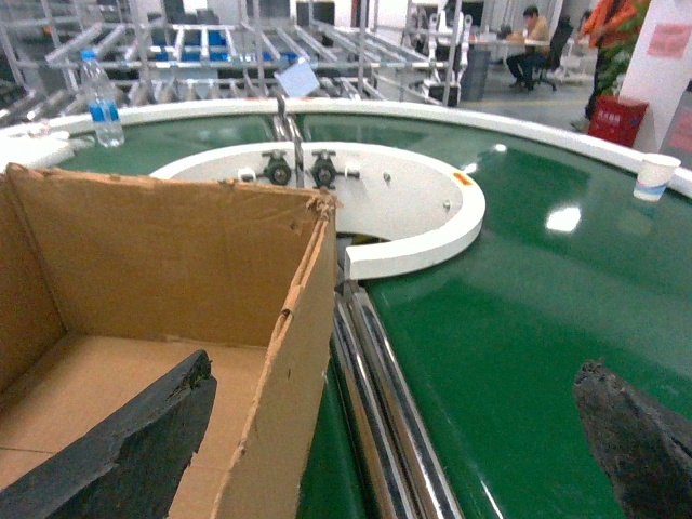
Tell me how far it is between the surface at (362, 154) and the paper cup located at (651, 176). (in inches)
24.8 in
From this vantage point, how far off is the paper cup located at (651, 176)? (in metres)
0.916 m
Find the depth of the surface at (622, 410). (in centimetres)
8.3 cm
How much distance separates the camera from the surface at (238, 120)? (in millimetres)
1367 mm
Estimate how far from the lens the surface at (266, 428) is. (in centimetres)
20.2 cm
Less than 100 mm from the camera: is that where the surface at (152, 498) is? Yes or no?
Yes
